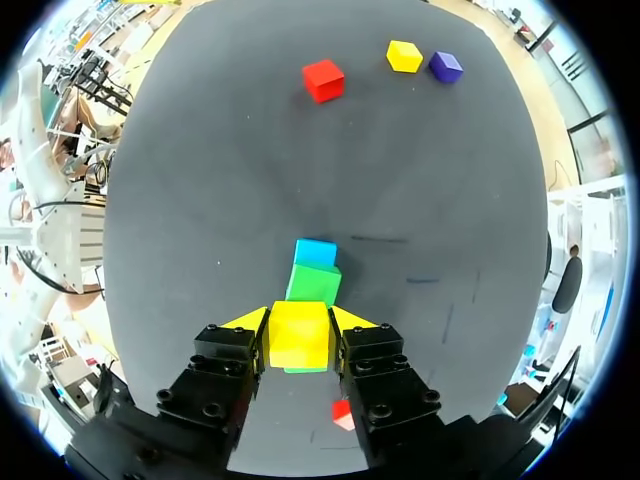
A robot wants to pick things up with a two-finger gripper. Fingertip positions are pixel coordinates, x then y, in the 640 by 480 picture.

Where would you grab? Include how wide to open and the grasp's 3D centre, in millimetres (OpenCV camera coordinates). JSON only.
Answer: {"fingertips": [[300, 94], [345, 78]], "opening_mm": 53, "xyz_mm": [17, -149, 176]}

